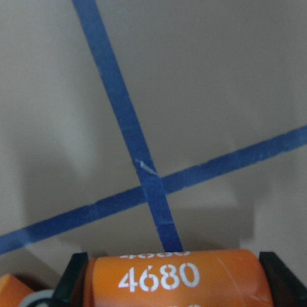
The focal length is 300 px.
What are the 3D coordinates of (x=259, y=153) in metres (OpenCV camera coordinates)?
(0.056, 0.000, 0.157)

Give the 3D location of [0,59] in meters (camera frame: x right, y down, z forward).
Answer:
(-0.071, -0.044, 0.137)

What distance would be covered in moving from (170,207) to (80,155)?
0.055 meters

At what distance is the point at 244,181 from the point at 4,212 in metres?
0.127

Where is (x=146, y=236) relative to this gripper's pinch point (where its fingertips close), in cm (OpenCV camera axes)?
(-1.4, -1.3, 0.0)

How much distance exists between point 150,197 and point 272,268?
66 millimetres

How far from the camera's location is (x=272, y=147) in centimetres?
15.7

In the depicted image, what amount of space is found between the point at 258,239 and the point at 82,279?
0.098m

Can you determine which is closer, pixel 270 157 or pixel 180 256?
pixel 180 256

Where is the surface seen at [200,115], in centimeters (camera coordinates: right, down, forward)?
(2.4, -1.9, 15.0)

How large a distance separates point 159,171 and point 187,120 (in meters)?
0.030

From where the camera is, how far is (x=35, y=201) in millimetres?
152

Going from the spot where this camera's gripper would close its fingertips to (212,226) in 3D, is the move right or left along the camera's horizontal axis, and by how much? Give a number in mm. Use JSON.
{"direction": "right", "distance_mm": 22}

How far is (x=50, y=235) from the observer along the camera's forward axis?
0.156 metres

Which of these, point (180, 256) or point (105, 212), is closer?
point (180, 256)

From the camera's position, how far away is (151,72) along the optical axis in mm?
144

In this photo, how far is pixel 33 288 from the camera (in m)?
0.163

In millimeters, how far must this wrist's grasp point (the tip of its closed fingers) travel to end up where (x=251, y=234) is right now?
47

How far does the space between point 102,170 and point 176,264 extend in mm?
58

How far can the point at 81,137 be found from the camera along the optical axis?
0.147 metres

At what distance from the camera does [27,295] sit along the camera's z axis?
153 millimetres

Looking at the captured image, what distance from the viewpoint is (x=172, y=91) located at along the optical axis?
0.482 ft

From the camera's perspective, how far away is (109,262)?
13.3 centimetres

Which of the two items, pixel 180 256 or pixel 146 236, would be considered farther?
pixel 146 236
